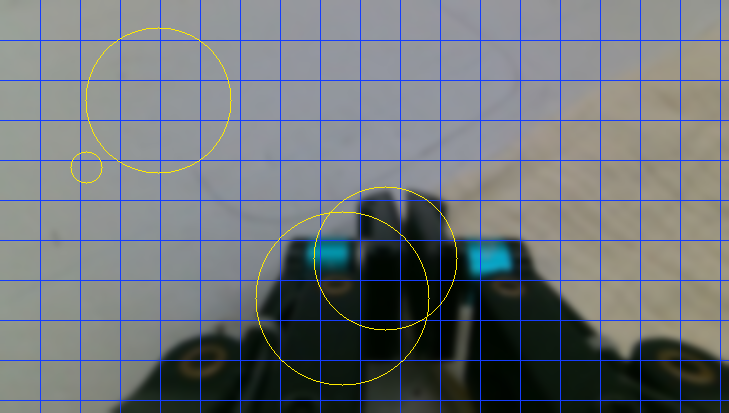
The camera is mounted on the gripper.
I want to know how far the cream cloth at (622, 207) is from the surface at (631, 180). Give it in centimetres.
1.5 cm.
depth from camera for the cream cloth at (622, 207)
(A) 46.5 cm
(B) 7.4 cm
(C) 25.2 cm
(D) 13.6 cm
D
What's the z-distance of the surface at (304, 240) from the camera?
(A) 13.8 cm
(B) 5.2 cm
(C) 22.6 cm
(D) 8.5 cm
D
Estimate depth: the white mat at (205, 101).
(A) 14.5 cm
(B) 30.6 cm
A
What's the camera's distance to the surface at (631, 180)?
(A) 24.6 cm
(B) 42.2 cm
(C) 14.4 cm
C
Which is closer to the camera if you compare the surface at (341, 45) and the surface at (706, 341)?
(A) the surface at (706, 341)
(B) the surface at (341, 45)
A
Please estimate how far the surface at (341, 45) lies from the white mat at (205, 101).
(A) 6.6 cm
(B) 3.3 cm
A
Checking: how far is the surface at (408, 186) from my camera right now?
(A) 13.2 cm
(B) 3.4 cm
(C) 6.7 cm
A
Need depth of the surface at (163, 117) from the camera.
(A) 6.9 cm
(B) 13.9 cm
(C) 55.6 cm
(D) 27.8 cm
B
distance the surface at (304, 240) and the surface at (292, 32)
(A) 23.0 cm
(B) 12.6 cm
B
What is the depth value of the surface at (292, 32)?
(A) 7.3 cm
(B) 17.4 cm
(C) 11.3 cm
B
